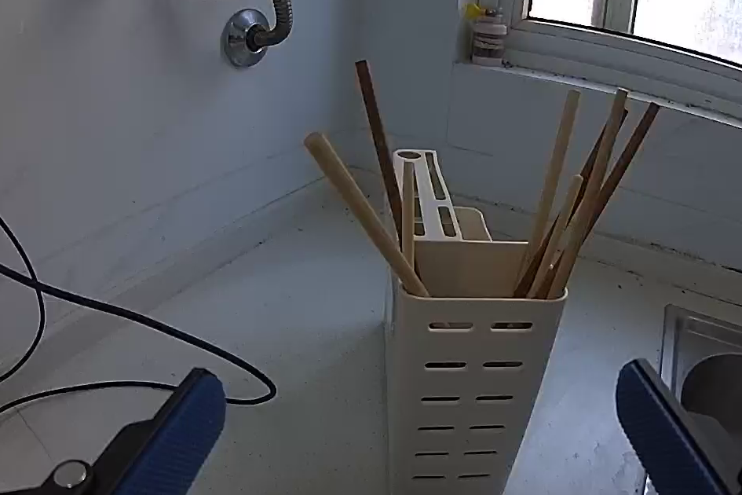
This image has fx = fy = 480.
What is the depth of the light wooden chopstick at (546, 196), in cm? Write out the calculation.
True size ≈ 9.7 cm
Edges: (529, 262), (575, 88)
Apparent size = √((575 − 529)² + (262 − 88)²) = 180 px
Depth = focal length × true size / apparent size = 480 × 9.7 / 180 = 25.9 cm
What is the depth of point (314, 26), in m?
0.554
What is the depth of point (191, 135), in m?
0.443
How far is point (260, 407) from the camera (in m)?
0.346
